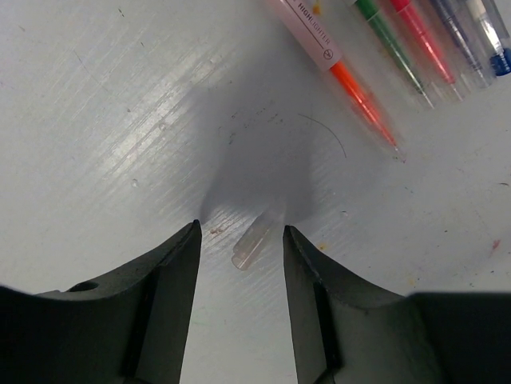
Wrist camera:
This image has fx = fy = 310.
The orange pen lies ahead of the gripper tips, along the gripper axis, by 2 inches.
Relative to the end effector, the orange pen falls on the right.
